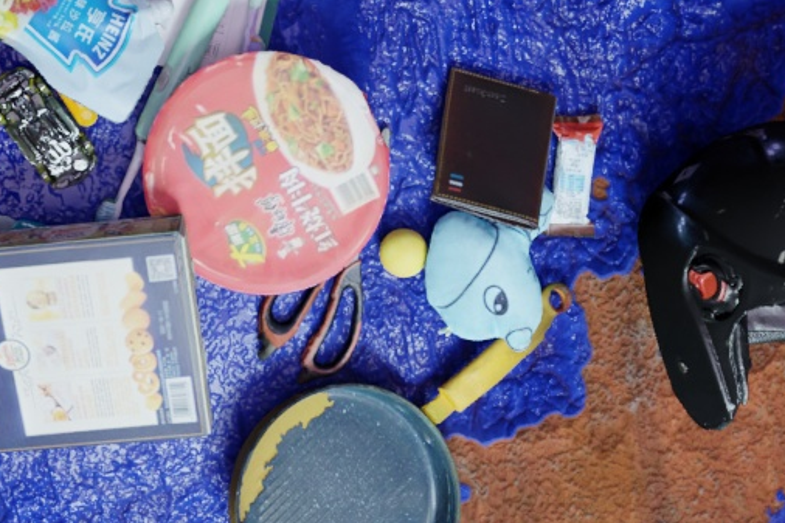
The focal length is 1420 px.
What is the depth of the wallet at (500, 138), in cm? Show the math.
Edges: (503, 80), (484, 217)
True size ≈ 11.3 cm
Size in pixels = √((503 - 484)² + (217 - 80)²) = 138 px
Distance = focal length × true size / size in pixels = 1420 × 11.3 / 138 = 116.3 cm
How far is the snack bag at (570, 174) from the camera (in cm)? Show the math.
Edges: (578, 116), (569, 236)
True size ≈ 10.2 cm
Size in pixels = √((578 - 569)² + (236 - 116)²) = 120 px
Distance = focal length × true size / size in pixels = 1420 × 10.2 / 120 = 120.7 cm
